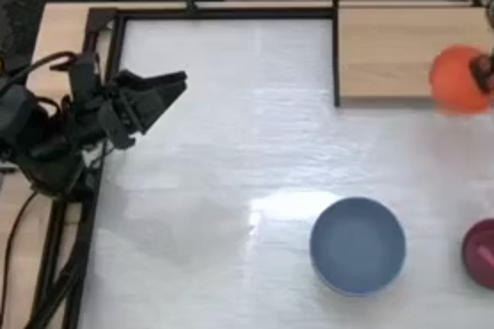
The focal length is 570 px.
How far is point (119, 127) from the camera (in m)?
0.631
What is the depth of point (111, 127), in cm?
62.9
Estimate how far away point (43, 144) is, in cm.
68.2
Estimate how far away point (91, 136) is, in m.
0.693
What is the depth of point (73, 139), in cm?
68.8
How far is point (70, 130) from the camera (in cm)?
68.5
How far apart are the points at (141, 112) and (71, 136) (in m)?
0.089
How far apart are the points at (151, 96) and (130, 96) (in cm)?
2.5
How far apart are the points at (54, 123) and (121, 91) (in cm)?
10.2
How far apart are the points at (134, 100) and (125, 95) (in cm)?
1.4
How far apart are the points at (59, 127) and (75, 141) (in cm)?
2.5
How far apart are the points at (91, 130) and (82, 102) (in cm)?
3.7
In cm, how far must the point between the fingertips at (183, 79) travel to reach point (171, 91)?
3.7
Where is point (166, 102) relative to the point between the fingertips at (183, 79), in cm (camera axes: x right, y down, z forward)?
-1.4, 2.9, -3.4
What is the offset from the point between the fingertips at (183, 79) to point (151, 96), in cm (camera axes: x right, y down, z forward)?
-2.9, 2.2, -4.1
